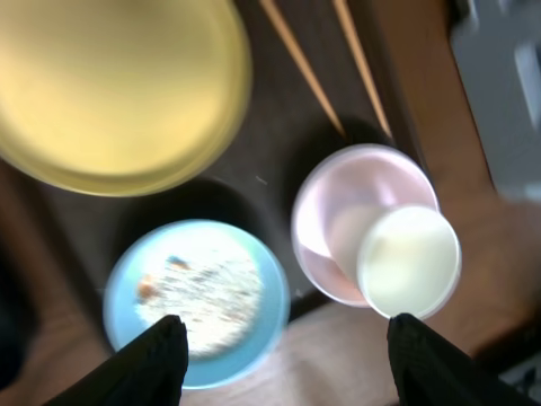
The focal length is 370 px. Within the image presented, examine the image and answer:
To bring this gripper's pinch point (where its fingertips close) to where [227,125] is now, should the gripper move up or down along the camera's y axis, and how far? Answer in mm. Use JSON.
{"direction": "up", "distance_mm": 91}

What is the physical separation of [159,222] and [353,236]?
0.15m

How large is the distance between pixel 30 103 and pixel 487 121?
36.8 centimetres

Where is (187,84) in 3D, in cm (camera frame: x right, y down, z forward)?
(-6.2, -8.9, 27.7)

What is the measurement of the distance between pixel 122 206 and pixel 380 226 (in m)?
0.19

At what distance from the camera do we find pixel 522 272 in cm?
36.6

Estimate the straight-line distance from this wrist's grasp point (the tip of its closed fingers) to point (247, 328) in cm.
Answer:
20.4

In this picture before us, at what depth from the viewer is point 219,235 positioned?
0.28 metres

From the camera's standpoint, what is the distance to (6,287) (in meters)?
0.25

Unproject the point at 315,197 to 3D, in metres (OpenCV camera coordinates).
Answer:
(0.035, -0.004, 0.282)

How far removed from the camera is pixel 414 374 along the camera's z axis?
77mm

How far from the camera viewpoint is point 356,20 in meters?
0.30

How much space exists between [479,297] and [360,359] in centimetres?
13.8

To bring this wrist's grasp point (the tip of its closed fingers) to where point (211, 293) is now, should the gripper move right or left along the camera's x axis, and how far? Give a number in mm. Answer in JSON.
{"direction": "left", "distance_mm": 48}

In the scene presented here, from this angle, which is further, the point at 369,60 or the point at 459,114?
the point at 459,114

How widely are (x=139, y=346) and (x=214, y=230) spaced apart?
20.1cm

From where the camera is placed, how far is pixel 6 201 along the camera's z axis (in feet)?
0.86

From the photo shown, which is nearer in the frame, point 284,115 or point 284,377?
point 284,115

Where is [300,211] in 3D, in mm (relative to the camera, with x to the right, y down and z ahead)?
(22, 6, 262)

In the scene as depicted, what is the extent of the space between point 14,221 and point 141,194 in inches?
3.49

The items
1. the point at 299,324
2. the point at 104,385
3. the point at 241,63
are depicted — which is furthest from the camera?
the point at 299,324

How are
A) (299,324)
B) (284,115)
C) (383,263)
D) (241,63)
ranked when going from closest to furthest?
(383,263)
(241,63)
(284,115)
(299,324)

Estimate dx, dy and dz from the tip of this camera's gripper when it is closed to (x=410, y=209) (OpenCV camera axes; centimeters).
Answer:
(8.7, -3.0, 13.5)

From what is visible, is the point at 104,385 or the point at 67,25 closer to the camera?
the point at 104,385

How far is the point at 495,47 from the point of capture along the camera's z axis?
0.29 m

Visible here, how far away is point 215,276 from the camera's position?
0.29m

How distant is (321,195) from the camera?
0.29 metres
